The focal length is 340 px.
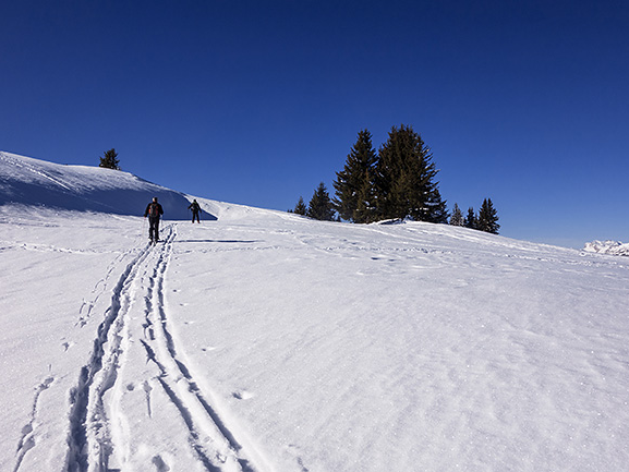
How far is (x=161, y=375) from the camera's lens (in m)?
3.25

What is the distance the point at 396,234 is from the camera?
19618mm

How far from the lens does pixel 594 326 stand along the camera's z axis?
423 centimetres

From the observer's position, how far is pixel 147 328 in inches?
180

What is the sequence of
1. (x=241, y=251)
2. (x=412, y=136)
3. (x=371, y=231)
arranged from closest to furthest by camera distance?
(x=241, y=251) < (x=371, y=231) < (x=412, y=136)

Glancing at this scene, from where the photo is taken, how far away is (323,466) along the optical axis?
2132 millimetres

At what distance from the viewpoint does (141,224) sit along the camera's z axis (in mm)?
21810

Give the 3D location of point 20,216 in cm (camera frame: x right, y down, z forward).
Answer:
(-1718, -115, 1893)

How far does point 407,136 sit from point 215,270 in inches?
1207

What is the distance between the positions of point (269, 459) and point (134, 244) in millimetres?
12978

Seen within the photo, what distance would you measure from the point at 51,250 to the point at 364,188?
2724cm

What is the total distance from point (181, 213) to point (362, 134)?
78.9ft

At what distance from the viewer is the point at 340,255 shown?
10491 mm

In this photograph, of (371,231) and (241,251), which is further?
(371,231)

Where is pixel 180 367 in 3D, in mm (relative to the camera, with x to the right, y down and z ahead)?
(-1389, 1364, 3429)

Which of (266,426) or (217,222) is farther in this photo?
(217,222)

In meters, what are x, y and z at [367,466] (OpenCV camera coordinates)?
(0.33, 1.44, 2.13)

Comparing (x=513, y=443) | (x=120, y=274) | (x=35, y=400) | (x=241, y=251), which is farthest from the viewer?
(x=241, y=251)

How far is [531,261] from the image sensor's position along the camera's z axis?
35.0ft

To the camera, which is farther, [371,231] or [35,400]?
[371,231]

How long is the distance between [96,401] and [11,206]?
84.0 ft

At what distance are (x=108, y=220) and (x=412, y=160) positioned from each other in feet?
84.2

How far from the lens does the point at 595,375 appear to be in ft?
10.2
